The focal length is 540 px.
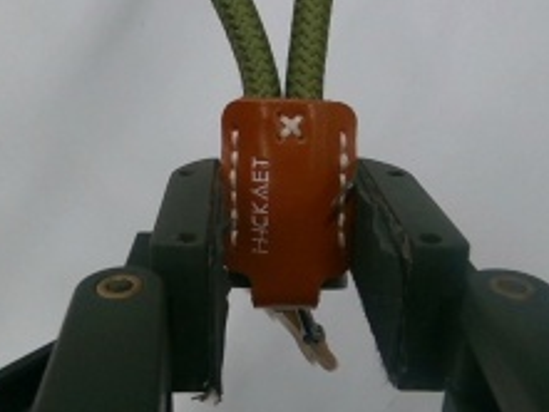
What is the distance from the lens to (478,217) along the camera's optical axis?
0.785 feet

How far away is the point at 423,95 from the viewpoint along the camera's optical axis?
0.242m

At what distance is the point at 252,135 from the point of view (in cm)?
10.0

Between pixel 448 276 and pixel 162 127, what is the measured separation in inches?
6.94

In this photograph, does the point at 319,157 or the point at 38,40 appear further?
the point at 38,40

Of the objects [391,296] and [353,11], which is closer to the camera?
[391,296]

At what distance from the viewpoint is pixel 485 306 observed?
7.4cm

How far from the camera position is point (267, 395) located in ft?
0.740

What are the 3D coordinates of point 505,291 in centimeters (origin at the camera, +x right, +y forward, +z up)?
(3.3, 7.8, -1.2)

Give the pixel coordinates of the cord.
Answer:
(311,8)

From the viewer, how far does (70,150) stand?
0.754 feet

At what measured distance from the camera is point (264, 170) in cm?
10.0

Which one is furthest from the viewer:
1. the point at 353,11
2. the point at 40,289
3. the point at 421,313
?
the point at 353,11

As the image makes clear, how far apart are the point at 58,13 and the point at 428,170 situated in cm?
17.8

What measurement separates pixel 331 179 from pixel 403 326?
0.104 feet

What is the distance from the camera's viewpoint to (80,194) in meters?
0.228

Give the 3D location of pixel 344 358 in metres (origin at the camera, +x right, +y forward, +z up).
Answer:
(0.029, 0.229, -0.065)

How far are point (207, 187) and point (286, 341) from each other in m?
0.144
